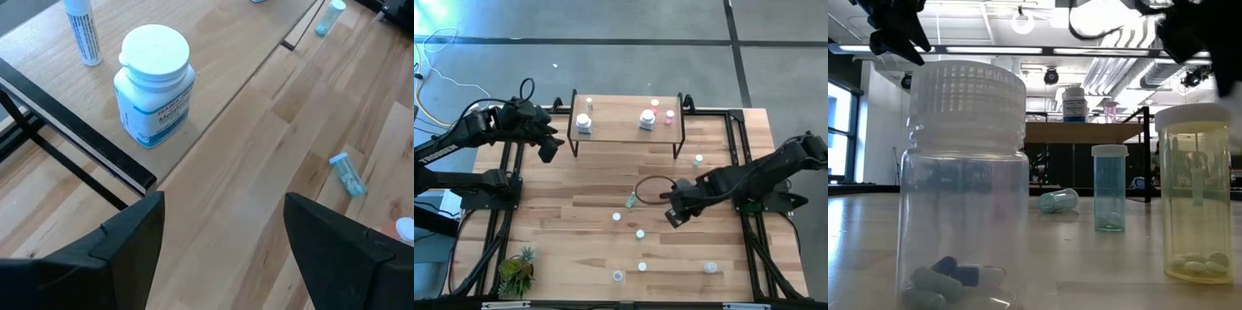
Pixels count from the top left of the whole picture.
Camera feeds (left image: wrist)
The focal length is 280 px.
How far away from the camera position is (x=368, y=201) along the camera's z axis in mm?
409

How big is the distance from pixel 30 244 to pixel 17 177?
0.085m

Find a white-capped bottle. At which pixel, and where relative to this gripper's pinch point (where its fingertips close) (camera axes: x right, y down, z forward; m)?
(153, 83), offset (-0.041, -0.061, 0.053)

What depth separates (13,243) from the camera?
0.313 m

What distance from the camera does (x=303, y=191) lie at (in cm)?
39.8

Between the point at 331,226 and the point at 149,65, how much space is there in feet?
0.413

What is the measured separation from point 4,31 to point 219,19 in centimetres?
160.6

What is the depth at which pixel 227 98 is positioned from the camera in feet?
0.850

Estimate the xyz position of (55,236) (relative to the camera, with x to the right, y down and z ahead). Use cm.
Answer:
(-17.8, 9.6, 32.3)

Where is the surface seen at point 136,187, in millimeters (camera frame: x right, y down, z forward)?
(-47, 22, 186)

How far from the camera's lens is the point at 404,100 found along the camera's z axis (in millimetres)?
505

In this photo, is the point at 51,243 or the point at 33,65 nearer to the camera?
the point at 33,65

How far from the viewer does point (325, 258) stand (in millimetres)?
78

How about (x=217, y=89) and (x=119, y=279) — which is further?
(x=217, y=89)

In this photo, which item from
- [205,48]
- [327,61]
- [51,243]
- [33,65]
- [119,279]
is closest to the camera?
[119,279]

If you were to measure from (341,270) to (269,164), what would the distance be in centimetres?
34.2

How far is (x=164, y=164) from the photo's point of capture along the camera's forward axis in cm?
22.3

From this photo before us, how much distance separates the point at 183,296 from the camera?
32.1cm
